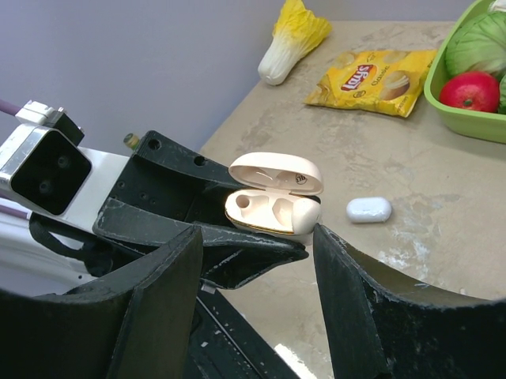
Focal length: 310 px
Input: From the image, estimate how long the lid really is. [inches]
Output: Roughly 2.0 in at its longest.
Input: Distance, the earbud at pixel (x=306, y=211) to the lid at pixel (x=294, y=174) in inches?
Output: My estimate is 0.8 in.
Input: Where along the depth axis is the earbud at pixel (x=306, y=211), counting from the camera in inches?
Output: It's about 6.0 in away.
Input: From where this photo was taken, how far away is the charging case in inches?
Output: Roughly 6.5 in from the viewpoint.
